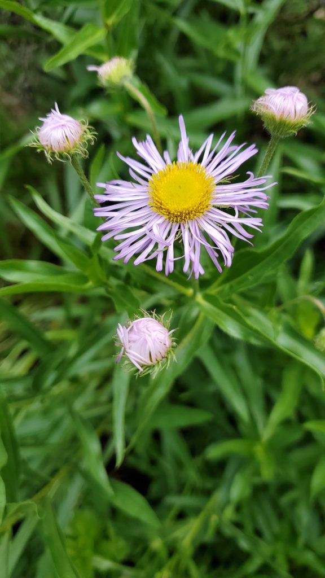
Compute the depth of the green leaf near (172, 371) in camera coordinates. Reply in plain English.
The green leaf near (172, 371) sits about 17.0 cm away.
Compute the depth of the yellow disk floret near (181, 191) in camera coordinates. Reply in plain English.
The yellow disk floret near (181, 191) sits about 15.5 cm away.
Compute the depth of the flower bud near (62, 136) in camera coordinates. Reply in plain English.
The flower bud near (62, 136) sits about 14.8 cm away.
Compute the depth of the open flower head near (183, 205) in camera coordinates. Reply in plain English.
The open flower head near (183, 205) sits about 15.5 cm away.
